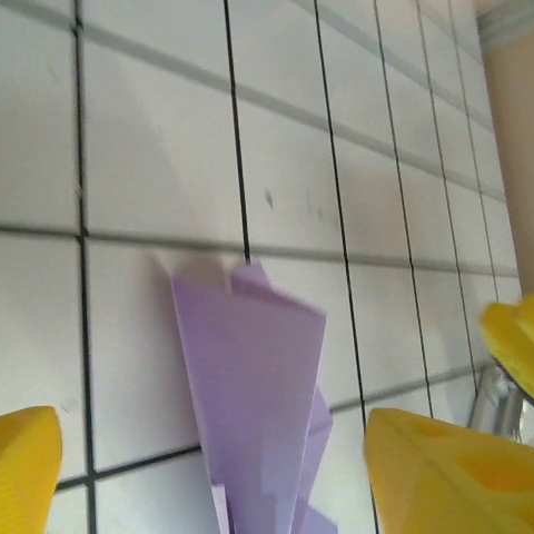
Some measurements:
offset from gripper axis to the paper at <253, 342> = Right 19mm, then down 41mm
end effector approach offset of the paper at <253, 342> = 89mm
